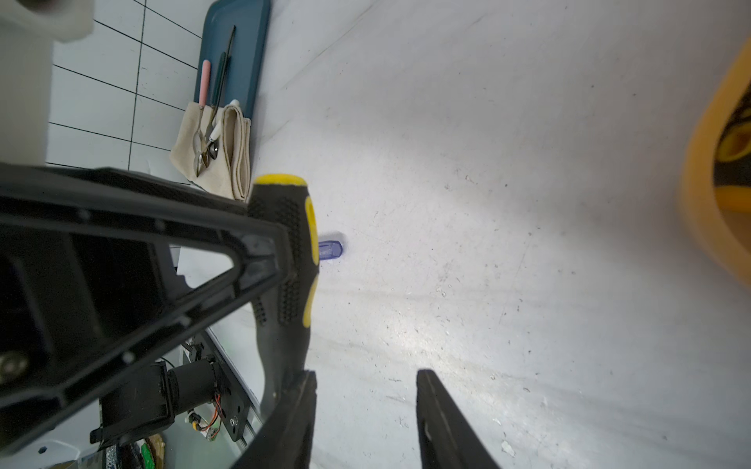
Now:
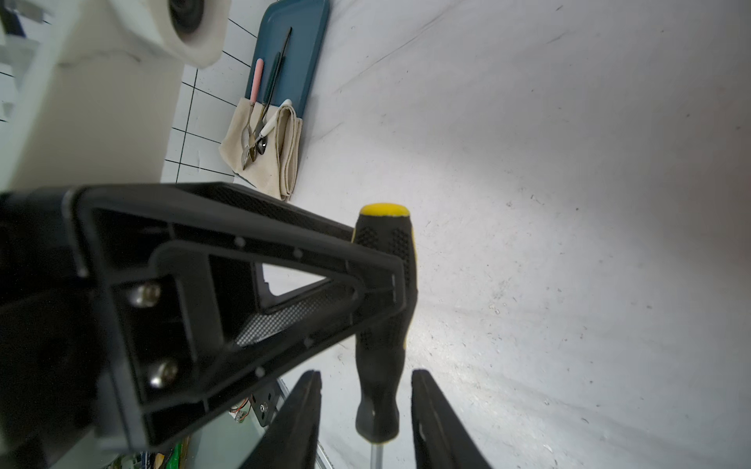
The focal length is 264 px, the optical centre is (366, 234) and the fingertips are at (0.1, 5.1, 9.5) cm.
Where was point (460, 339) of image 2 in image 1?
[413, 325]
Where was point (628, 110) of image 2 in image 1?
[543, 84]
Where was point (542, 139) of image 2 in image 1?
[471, 119]
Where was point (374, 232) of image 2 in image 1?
[260, 201]
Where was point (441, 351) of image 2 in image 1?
[396, 340]
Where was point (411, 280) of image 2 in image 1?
[303, 251]
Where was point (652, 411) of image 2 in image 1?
[583, 372]
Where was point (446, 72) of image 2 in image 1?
[382, 60]
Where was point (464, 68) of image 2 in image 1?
[398, 56]
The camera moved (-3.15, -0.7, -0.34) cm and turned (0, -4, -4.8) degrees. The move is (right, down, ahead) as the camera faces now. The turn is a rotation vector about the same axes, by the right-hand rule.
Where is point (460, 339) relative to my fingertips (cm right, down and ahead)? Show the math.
In image 1: (413, 325)
Lens distortion: small
With the camera's turn undone = (413, 325) rotated by (0, 4, 4.8) degrees = (424, 331)
Parallax in x = 424 - 460 = -36 px
Pixels from centre = 424 - 366 = 58 px
Depth = (focal length · move right - pixels from centre · move ahead) / parallax = (264 · (-3.15) - 58 · (-0.34)) / (-36) = (-831.6 - (-19.72)) / (-36) = -811.88 / (-36) = 22.6 cm
Right of the camera ≈ 8.1 cm
Down from the camera ≈ 8.4 cm
Offset = (right, down, depth) - fingertips = (8.1, 8.4, 22.6) - (0.1, 5.1, 9.5) = (8.0, 3.3, 13.1) cm
Would the fingertips close on that exact spot? no
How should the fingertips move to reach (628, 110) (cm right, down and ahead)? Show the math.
In image 1: (543, 84)
Lens distortion: small
With the camera's turn undone = (543, 84) rotated by (0, 4, 4.8) degrees = (584, 93)
Parallax in x = 584 - 628 = -44 px
Pixels from centre = 584 - 366 = 218 px
Depth = (focal length · move right - pixels from centre · move ahead) / parallax = (264 · (-3.15) - 218 · (-0.34)) / (-44) = (-831.6 - (-74.12)) / (-44) = -757.48 / (-44) = 17.2 cm
Right of the camera ≈ 17.2 cm
Down from the camera ≈ -7.6 cm
Offset = (right, down, depth) - fingertips = (17.2, -7.6, 17.2) - (0.1, 5.1, 9.5) = (17.1, -12.7, 7.7) cm
Would the fingertips close on that exact spot? no
